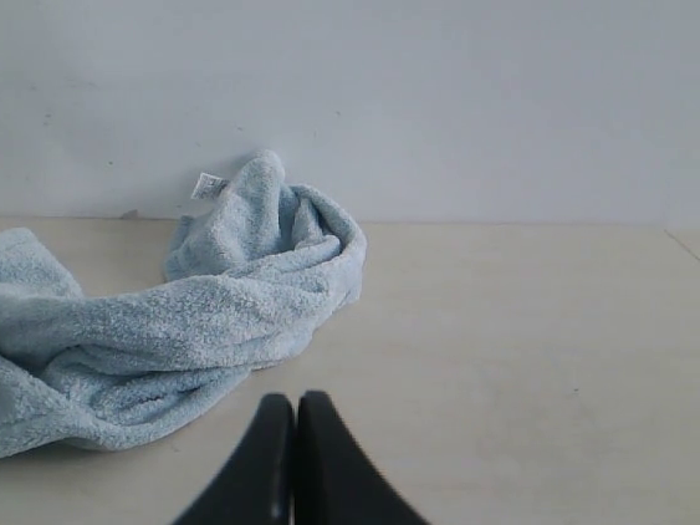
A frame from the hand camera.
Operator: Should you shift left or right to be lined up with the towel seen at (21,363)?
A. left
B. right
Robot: A.
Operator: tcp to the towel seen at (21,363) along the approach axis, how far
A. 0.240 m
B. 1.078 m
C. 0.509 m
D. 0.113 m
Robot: A.
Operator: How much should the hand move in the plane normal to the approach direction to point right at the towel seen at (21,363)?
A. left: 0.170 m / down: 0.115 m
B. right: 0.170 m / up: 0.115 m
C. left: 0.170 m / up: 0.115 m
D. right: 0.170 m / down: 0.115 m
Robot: A.
